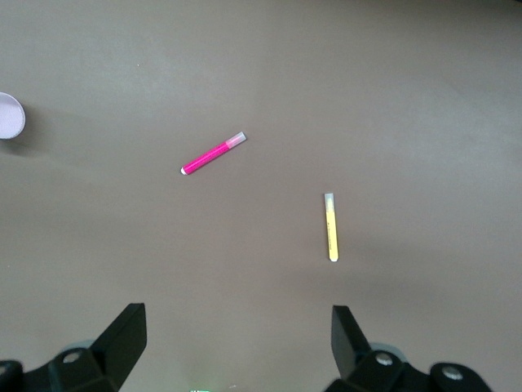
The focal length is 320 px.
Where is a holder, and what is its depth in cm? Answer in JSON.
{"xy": [10, 117], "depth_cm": 55.0}
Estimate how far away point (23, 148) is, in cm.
58.2
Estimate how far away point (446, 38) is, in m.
0.55
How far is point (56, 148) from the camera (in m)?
0.58
